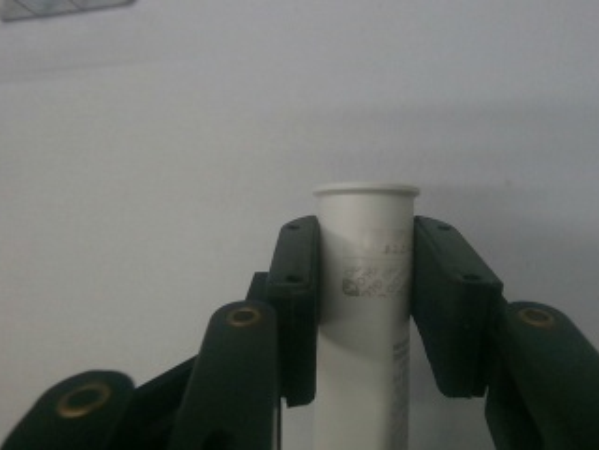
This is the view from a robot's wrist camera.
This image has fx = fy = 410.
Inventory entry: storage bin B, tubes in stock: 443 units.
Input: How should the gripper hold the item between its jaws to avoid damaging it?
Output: Gently, without squeezing too hard
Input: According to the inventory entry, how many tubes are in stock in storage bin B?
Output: There are 443 units in stock in storage bin B.
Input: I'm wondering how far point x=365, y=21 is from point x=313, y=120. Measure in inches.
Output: about 2.0 inches
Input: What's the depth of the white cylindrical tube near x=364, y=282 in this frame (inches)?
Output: about 3.5 inches
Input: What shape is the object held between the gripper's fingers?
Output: A cylinder with a rimmed top
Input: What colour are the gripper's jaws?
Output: The gripper's jaws are dark, close to black.
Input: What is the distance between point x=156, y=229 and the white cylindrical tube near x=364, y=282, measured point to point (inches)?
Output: about 5.2 inches
